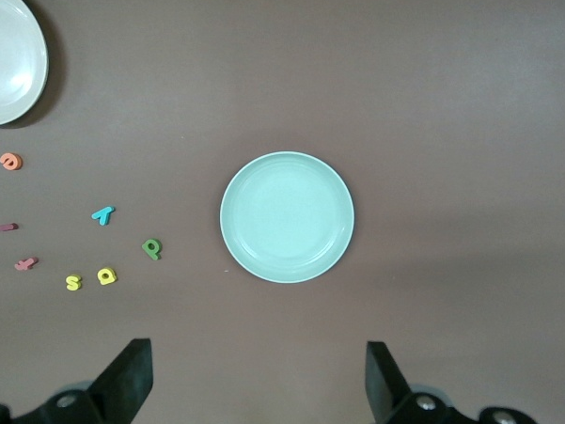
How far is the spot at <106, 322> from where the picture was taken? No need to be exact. 60 centimetres
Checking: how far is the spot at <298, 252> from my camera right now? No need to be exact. 57 centimetres
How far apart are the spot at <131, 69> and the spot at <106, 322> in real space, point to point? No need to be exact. 41 centimetres
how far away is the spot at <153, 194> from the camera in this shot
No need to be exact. 56 centimetres
